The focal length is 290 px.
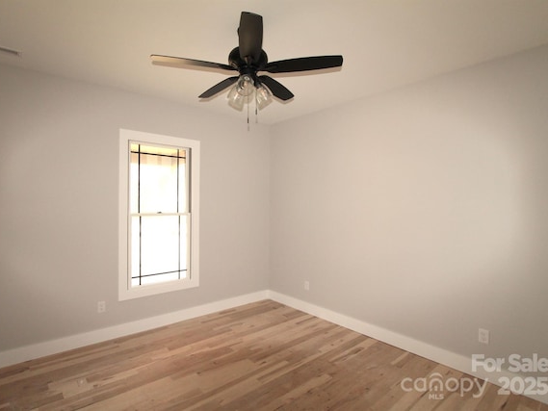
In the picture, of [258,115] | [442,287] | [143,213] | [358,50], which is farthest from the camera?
[258,115]

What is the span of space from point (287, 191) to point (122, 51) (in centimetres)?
269

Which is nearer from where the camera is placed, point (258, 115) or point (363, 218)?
point (363, 218)

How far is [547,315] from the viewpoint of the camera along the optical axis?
2.30 metres

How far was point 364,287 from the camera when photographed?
3435mm

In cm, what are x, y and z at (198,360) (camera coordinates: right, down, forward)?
(-72, 147, 274)

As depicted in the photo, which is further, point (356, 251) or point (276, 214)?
point (276, 214)

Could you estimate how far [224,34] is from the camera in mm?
2126

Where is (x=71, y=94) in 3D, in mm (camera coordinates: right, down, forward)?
(-2051, -1122, 2872)

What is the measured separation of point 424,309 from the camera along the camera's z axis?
2.94m

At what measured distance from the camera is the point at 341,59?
1642mm

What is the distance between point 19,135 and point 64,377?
2201 millimetres

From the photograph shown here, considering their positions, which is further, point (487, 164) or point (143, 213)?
point (143, 213)

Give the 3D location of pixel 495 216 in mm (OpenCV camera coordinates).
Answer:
(1858, 88, 2526)

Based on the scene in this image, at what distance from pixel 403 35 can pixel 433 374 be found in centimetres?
281

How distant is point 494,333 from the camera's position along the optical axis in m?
2.53

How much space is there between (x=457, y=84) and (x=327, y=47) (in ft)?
4.36

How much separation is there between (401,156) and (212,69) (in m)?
2.20

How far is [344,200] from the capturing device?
11.9 ft

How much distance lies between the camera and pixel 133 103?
10.7 feet

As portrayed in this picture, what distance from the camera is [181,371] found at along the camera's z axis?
101 inches

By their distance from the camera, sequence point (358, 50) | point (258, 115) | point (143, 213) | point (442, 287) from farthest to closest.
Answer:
point (258, 115) → point (143, 213) → point (442, 287) → point (358, 50)

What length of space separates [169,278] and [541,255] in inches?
144
